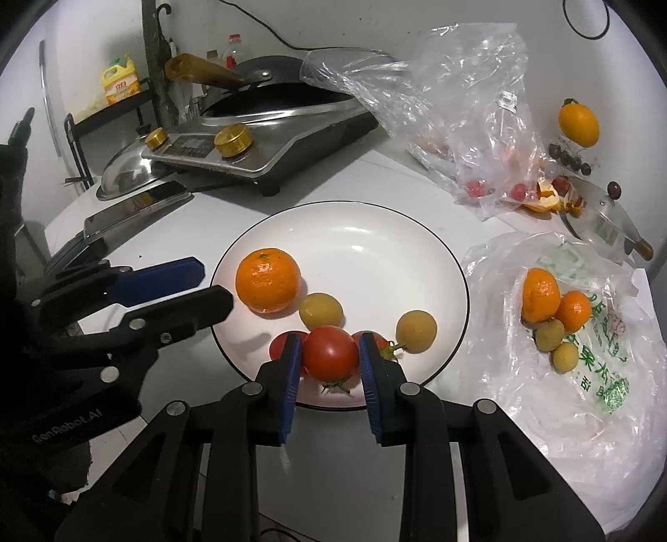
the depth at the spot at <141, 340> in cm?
7.1
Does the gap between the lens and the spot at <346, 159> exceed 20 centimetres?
yes
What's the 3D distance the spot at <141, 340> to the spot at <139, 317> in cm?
1.6
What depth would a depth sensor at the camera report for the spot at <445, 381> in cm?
14.2
